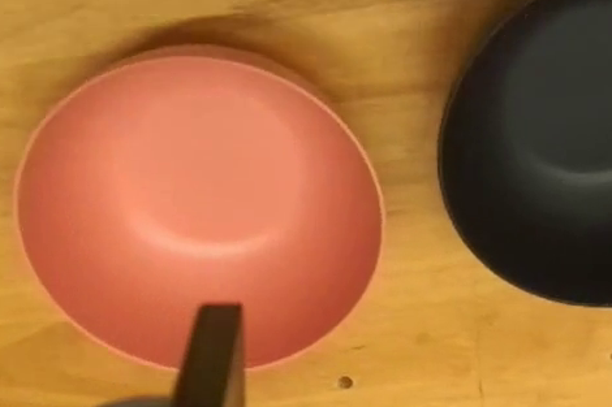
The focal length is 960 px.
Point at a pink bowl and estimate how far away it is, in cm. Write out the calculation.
Position in the image: (197, 189)
Endpoints: (75, 89), (322, 336)
Apparent span = sqrt((322 - 75)^2 + (336 - 89)^2) = 349 px
Real span: about 17.0 cm
Depth = focal length * real span / apparent span = 960 * 17.0 / 349 = 46.8 cm
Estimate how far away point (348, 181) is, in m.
0.47
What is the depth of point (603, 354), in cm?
56.5
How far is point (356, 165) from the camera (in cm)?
45.3
